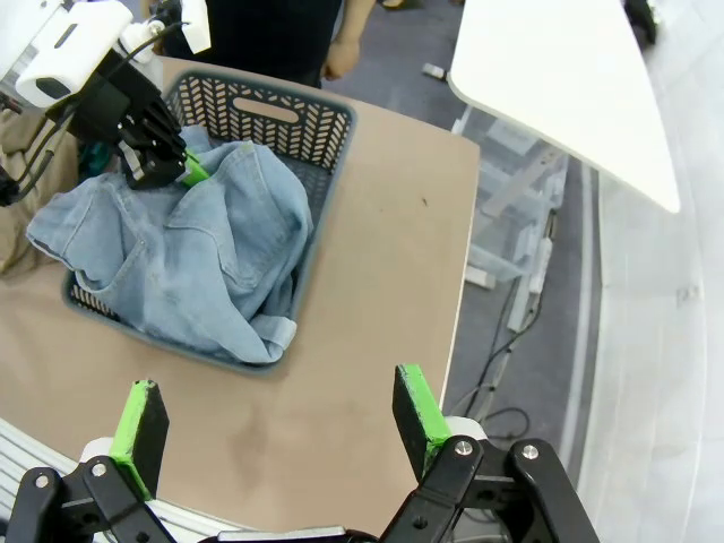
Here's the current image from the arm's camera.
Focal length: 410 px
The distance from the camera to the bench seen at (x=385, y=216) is 1.7 feet.
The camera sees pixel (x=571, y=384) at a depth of 4.8 feet.
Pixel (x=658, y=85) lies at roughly 4.5 feet from the camera.
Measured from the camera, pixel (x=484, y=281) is 5.0 feet away.
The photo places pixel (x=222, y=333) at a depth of 1.0 feet.
